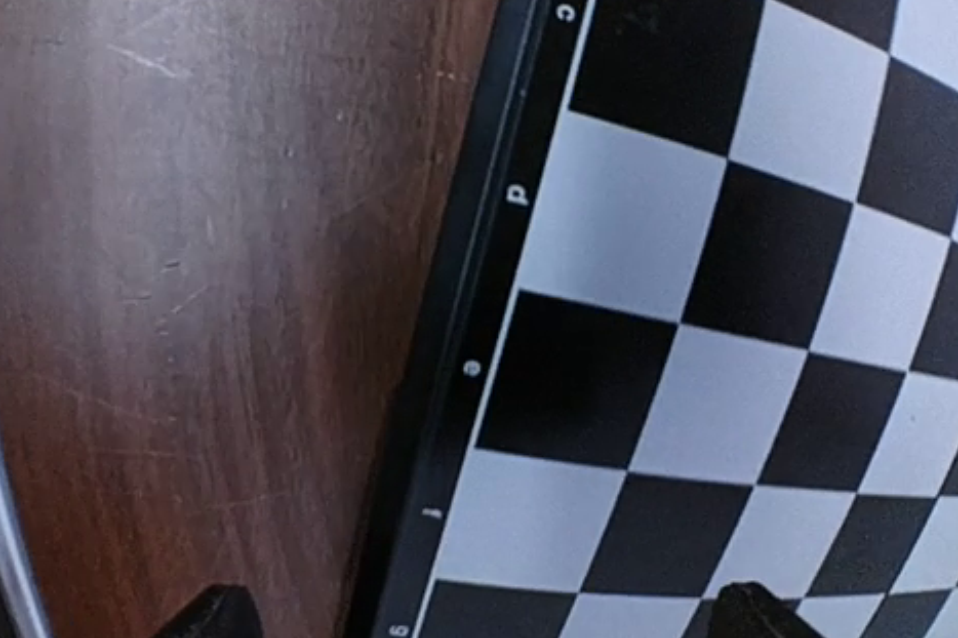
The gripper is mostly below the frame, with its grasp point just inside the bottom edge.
[request] The board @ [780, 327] is how far from the camera?
[reply] 0.129 m.
[request] Sideways, where's the board compared to the fingertips?
[reply] Right by 0.059 m.
[request] I want to point straight at the board. In my camera view, up or down?
[reply] Up.
